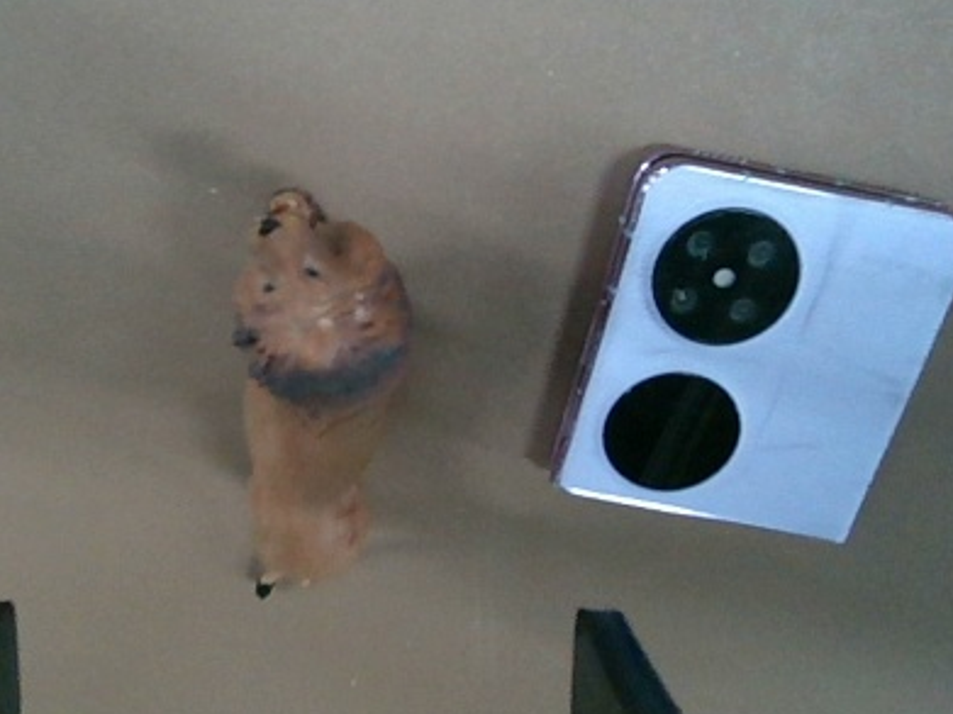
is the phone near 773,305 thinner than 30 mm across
No.
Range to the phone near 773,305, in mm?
209 mm.
